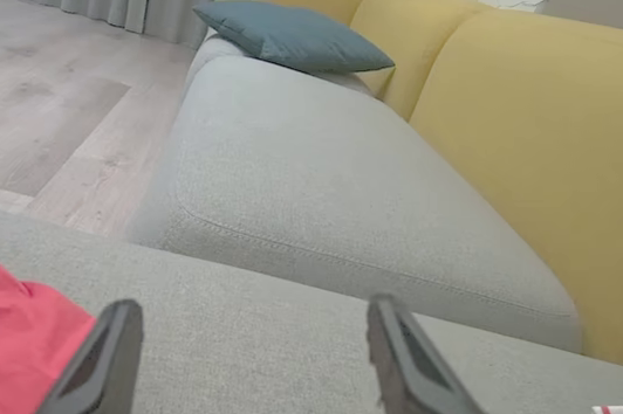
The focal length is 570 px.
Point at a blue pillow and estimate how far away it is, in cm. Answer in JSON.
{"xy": [289, 38], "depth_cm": 161.5}
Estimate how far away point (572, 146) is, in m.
0.883
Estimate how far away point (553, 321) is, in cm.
68.6
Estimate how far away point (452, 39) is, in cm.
148.0
